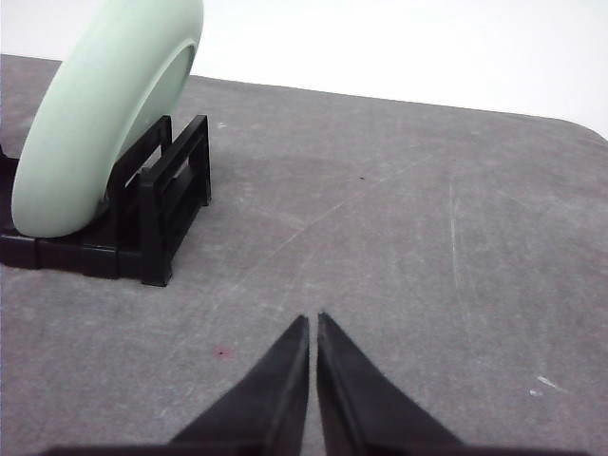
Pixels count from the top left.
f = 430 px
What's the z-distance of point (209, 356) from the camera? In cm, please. The depth is 25 cm.
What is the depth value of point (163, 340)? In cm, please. The camera is 25 cm from point (163, 340).
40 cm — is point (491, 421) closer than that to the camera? Yes
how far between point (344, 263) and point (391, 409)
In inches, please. I'd say 10 in.
